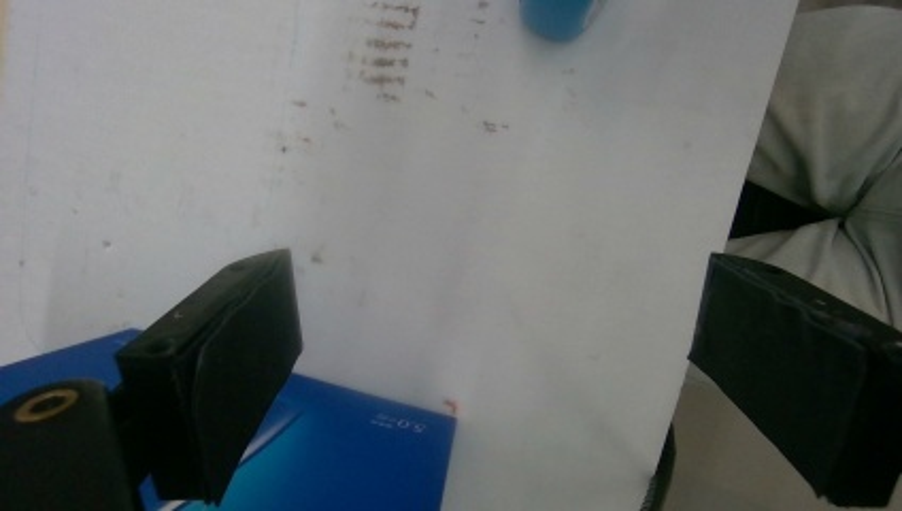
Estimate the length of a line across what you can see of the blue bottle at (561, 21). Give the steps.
True size: about 3.9 cm
Endpoints: (524, 21), (590, 21)
Size in the image = 590 - 524 = 66 px
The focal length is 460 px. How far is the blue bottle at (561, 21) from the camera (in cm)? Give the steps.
Distance from the camera = focal length * true size / size in the image = 460 * 3.9 / 66 = 27.2 cm
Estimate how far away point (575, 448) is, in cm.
31.1
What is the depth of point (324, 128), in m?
0.303
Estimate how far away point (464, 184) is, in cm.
29.9
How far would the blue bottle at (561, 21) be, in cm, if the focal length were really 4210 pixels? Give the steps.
Distance from the camera = focal length * true size / size in the image = 4210 * 3.9 / 66 = 248.8 cm
